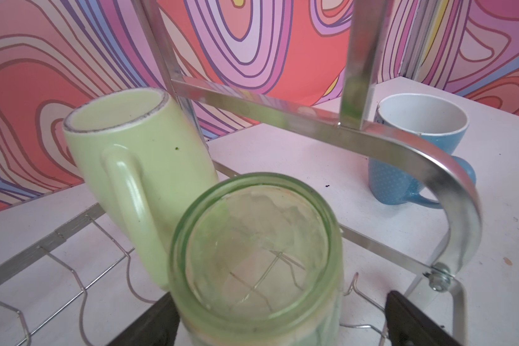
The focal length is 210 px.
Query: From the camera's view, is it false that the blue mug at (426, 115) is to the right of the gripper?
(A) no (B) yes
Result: (A)
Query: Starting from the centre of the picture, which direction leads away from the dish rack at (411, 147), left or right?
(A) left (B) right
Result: (A)
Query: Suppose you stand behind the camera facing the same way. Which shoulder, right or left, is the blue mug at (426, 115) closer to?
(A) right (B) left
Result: (A)
